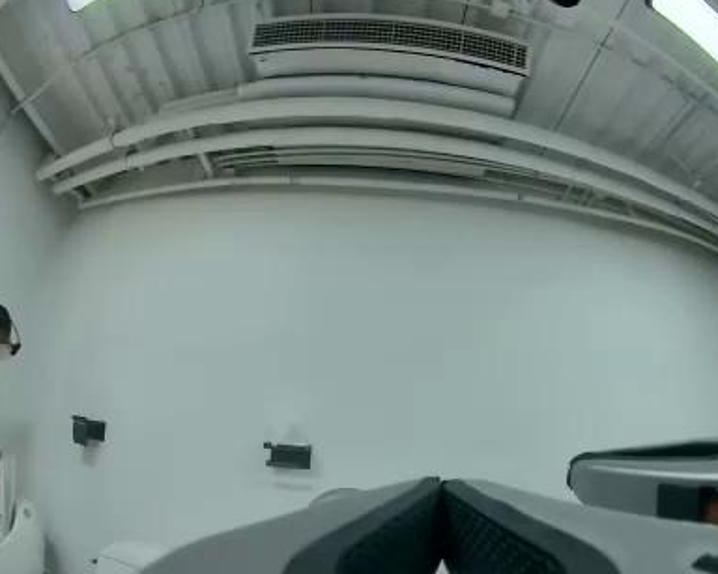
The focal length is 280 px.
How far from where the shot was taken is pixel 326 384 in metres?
1.201

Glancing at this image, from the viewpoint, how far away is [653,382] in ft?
3.180

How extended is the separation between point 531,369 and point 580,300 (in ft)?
1.877

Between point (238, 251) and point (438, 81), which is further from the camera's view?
point (238, 251)

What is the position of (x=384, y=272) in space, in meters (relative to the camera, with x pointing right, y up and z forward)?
(0.126, 0.078, 1.464)

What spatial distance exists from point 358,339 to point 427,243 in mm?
656

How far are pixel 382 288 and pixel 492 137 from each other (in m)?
1.061

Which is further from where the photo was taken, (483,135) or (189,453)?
(483,135)

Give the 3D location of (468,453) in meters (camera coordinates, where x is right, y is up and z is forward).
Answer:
(0.428, -0.687, 0.970)

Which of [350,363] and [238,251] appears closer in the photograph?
[350,363]

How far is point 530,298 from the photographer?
1314 millimetres

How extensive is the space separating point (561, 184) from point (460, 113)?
0.927m

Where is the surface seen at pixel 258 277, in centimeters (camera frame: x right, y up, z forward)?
(-52.0, 5.6, 152.2)

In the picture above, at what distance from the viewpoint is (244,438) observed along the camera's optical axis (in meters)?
1.122

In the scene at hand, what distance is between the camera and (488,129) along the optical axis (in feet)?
4.272

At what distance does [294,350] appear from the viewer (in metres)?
1.298

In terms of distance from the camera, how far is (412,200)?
5.624 ft

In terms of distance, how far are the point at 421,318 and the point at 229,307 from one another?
0.964 meters

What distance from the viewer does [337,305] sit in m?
1.391

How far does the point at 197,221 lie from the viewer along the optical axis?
5.900ft

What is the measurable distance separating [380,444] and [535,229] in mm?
1541
